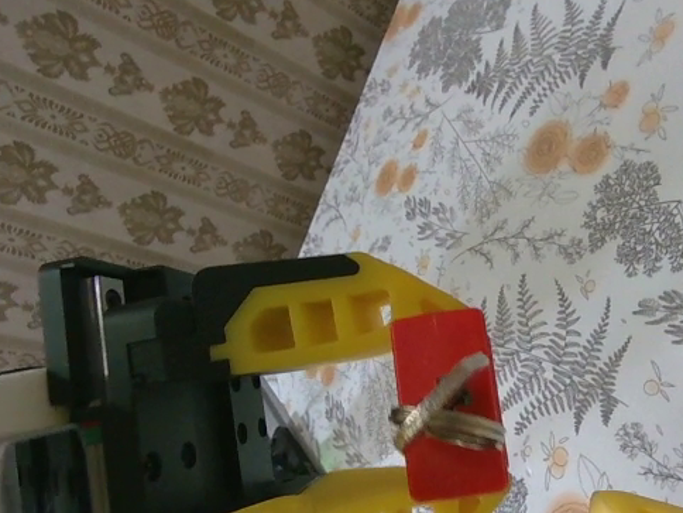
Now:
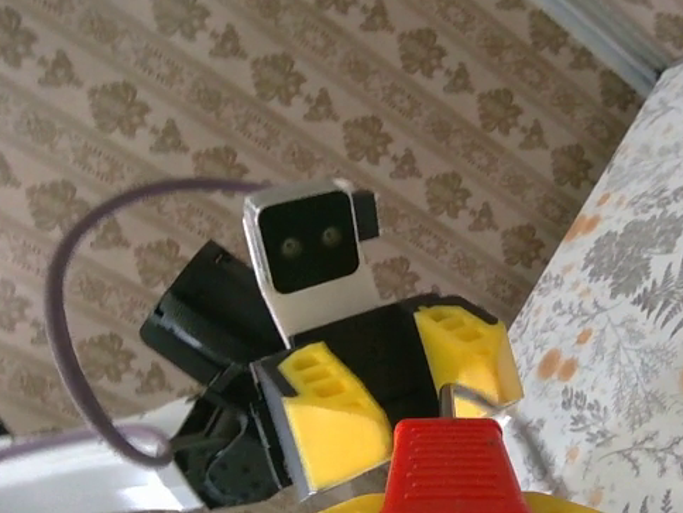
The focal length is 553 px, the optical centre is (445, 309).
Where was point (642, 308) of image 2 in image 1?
[478, 95]
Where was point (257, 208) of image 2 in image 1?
moved
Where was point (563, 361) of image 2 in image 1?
[401, 170]
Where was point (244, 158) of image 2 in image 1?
out of view
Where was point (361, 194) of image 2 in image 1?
moved
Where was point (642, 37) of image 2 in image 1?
out of view
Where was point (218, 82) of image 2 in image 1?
out of view
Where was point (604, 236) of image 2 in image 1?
[428, 25]
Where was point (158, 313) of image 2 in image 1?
moved
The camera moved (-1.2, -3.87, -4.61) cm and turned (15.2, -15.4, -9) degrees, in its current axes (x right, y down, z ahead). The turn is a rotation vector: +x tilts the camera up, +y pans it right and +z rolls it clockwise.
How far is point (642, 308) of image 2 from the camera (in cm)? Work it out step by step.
Match in image 1: (478, 95)
Lens distortion: small
With the camera's turn undone = (478, 95) rotated by (-15.2, 15.4, 9) degrees = (649, 263)
Parallax in y = 263 - 308 = -45 px
Pixels from centre = 263 - 309 = -46 px
Depth = (focal length * move down - pixels from centre * move ahead) / parallax = (553 * (-3.87) - (-46) * (-4.61)) / (-45) = (-2140.11 - 212.06) / (-45) = -2352.17 / (-45) = 52.3 cm
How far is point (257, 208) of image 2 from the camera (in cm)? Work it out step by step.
Match in image 1: it moved, so can't triangulate
Estimated depth ~ 21.9 cm
